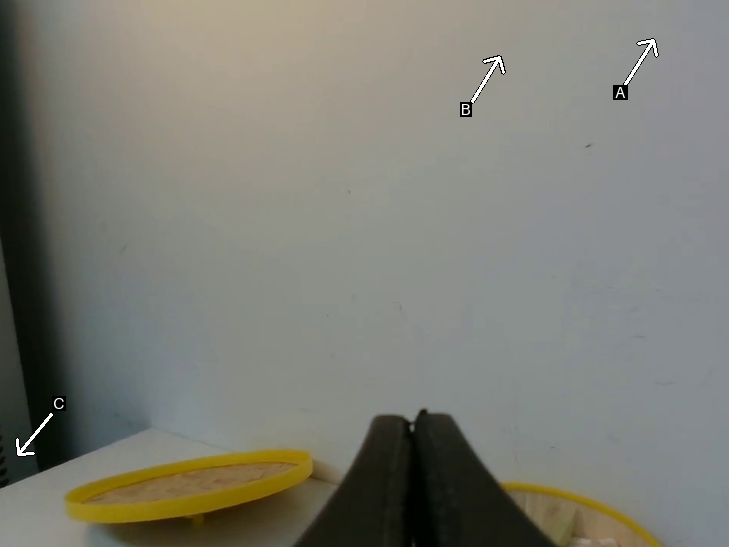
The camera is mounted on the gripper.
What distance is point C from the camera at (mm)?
1136 mm
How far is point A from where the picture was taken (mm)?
552 mm
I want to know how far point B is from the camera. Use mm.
630 mm
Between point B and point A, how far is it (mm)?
134 mm
